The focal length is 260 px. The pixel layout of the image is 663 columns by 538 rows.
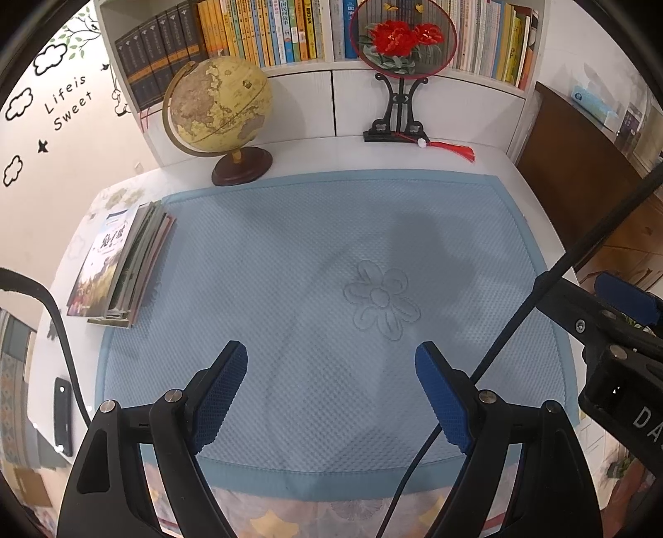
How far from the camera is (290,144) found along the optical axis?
1.754 feet

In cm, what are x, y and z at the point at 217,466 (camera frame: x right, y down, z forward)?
(-12.9, 22.2, 21.3)

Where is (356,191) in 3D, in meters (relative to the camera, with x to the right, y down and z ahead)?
(0.047, -0.142, 0.414)

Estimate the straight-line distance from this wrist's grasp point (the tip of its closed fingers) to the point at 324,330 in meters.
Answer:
0.17

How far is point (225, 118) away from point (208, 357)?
34.9 cm

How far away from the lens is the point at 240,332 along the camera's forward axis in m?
0.30

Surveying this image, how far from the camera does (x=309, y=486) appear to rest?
0.20 meters

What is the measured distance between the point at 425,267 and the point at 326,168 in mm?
279

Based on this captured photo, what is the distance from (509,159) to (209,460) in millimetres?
845

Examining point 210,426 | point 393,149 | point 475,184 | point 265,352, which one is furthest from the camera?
point 393,149

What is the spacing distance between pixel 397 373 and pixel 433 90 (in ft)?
1.83

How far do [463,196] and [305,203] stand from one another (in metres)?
0.28

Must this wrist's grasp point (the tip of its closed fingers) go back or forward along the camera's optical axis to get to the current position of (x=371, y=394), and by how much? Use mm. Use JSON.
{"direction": "forward", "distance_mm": 125}

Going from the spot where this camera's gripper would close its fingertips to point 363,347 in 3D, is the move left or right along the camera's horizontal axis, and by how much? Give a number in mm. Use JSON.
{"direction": "right", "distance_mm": 40}

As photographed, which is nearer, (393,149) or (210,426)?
(210,426)

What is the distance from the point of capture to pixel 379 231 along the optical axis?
1.200ft

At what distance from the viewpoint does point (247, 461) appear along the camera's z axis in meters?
0.22

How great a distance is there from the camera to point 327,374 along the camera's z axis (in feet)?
0.89

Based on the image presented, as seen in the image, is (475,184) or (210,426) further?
(475,184)

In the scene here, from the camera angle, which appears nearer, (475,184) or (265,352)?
(265,352)

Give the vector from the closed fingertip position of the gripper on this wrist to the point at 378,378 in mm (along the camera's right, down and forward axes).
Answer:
(56, 80, 133)

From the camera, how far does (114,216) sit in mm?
389

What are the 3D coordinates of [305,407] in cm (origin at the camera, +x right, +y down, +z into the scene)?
(-2.5, 14.5, 25.2)

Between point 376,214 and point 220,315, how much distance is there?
10.74 inches

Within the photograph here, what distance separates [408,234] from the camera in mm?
360

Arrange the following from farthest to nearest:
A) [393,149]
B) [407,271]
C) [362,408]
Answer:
[393,149] > [407,271] > [362,408]

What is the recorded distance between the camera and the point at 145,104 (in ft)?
1.29
